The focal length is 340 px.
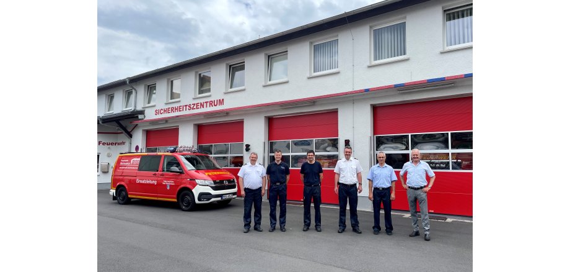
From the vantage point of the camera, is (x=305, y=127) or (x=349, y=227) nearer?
(x=349, y=227)

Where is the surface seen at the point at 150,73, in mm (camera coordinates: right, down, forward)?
(-7351, -3413, 18391)

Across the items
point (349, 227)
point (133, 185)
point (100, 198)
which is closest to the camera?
point (349, 227)

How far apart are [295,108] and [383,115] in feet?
11.2

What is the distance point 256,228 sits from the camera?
784 centimetres

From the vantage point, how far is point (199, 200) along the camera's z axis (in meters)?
10.7

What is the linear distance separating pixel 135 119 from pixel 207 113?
270 inches

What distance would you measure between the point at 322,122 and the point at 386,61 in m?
3.13

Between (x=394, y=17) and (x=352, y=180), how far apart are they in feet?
20.3

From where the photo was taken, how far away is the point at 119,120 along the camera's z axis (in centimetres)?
1981

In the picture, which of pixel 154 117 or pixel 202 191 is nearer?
pixel 202 191

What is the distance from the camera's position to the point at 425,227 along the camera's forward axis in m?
6.88

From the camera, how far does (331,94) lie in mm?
12016

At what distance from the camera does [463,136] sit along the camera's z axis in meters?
9.57

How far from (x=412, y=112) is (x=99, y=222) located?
379 inches

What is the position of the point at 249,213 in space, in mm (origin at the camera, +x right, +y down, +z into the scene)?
(-814, 1793, 7801)

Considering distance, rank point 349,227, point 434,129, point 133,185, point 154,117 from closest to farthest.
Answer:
point 349,227 → point 434,129 → point 133,185 → point 154,117

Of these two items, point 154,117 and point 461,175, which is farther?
point 154,117

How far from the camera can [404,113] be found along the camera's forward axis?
10.8m

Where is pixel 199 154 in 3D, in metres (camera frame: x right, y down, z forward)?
(-3.14, 0.67, 12.35)

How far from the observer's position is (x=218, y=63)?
16.1m

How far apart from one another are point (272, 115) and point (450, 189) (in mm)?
7154

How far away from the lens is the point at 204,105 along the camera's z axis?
1639 cm
